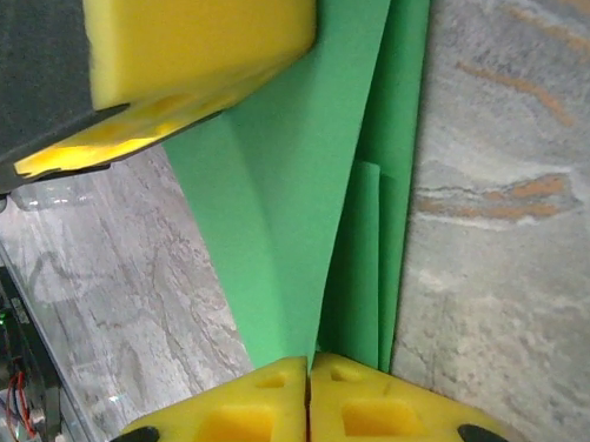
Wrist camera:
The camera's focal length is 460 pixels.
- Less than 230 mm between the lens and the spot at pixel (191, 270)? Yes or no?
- Yes.
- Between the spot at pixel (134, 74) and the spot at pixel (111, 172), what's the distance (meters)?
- 0.140 m.
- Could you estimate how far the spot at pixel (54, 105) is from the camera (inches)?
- 2.5 in.
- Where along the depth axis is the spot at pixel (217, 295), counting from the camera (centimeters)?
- 13.3 cm.
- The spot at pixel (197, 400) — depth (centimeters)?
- 7.4 cm.
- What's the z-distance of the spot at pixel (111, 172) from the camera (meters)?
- 0.189 m.
